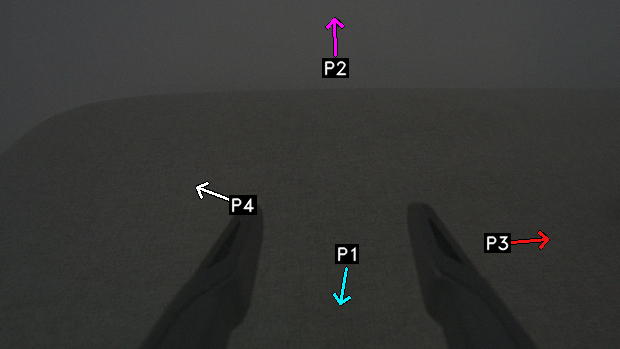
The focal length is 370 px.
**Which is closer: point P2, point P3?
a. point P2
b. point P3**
b.

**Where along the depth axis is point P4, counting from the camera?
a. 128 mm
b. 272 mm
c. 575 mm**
b.

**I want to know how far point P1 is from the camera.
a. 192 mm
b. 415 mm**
a.

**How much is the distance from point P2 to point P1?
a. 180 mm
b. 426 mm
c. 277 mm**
b.

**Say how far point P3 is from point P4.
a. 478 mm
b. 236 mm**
b.

